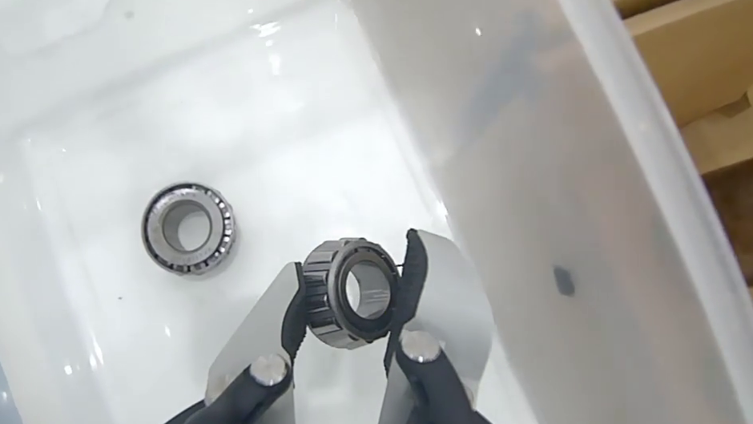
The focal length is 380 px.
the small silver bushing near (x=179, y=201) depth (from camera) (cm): 15.6
